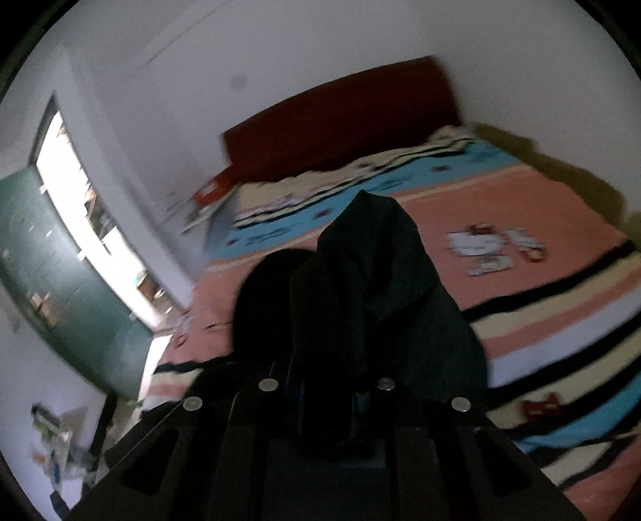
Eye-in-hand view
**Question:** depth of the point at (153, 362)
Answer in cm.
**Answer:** 154.0

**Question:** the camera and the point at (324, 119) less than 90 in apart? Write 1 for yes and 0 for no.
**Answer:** 1

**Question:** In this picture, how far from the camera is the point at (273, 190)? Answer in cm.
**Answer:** 138.4

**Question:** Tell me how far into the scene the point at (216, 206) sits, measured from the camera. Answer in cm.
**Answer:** 132.8

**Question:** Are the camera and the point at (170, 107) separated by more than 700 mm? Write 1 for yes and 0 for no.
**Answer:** 1

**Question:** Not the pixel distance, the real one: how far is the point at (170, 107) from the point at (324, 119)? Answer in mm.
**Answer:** 1149

